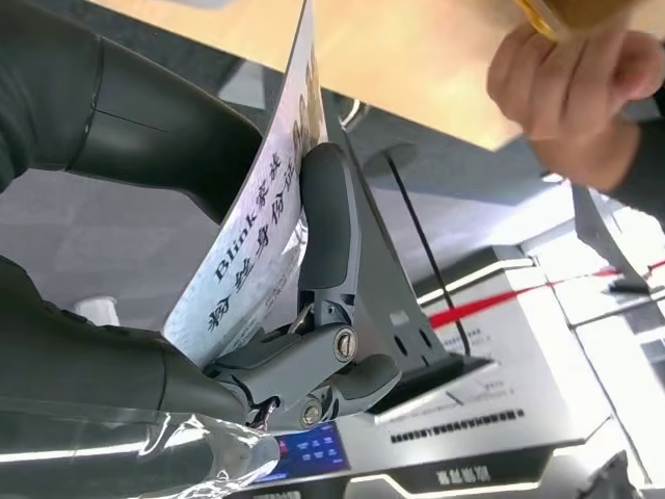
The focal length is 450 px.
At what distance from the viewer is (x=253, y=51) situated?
299 millimetres

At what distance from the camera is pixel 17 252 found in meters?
1.801

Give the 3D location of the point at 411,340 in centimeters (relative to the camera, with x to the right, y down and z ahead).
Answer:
(18.7, 21.7, 108.4)

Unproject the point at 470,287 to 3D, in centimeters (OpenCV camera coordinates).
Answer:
(141.6, 39.5, 476.0)

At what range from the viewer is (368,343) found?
1.022 metres

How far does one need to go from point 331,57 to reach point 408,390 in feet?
2.521

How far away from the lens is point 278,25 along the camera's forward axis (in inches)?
11.28

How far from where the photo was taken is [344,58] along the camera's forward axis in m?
0.340

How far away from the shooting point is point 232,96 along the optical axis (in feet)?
4.487

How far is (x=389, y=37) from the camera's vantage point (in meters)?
0.338

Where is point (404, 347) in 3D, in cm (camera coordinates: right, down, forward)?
(16.6, 22.9, 105.6)

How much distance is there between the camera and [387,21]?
1.058ft

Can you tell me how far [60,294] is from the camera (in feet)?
7.492
